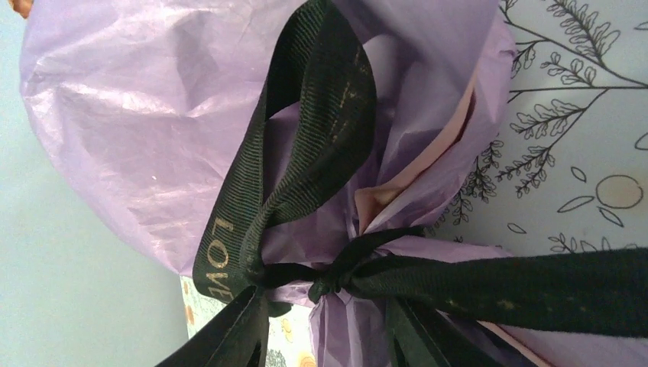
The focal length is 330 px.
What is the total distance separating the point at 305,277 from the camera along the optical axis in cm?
10.4

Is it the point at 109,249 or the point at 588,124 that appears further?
the point at 109,249

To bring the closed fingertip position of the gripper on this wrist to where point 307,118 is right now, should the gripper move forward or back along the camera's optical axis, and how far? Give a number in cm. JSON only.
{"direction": "back", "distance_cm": 2.0}

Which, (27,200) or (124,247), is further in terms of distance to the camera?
(124,247)

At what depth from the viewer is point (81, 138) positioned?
11.9 centimetres

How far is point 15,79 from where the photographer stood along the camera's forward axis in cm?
41.4

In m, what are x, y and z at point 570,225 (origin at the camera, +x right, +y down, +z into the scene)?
(0.069, 0.011, 0.092)

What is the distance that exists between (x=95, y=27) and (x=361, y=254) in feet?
0.369

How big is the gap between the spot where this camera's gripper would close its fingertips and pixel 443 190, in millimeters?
48

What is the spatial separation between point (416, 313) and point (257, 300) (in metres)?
0.040

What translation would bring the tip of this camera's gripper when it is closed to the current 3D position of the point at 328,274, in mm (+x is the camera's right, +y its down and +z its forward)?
(-1, -6, 7)

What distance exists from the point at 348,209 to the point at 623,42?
8.1 cm

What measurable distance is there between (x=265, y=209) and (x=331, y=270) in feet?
0.102

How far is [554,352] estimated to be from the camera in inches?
3.74

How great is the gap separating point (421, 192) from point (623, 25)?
0.203 ft

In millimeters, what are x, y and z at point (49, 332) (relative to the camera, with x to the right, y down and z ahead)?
(-364, 193, 428)

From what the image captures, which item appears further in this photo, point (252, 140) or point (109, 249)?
point (109, 249)

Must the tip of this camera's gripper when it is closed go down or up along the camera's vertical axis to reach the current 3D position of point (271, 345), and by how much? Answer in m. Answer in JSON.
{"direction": "down", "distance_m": 0.094}

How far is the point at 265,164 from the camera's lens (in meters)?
0.090

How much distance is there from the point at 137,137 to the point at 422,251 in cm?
10.5

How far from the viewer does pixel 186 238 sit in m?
0.124

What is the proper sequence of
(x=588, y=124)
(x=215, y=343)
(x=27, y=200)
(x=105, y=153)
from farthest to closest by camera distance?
(x=27, y=200) > (x=105, y=153) > (x=588, y=124) > (x=215, y=343)

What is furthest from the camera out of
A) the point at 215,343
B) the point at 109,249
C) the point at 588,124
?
the point at 109,249

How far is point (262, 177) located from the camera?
0.090m

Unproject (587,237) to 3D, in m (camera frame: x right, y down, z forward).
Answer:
(0.072, 0.014, 0.089)

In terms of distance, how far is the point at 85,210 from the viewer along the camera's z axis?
17.85 inches

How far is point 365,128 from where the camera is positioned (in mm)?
82
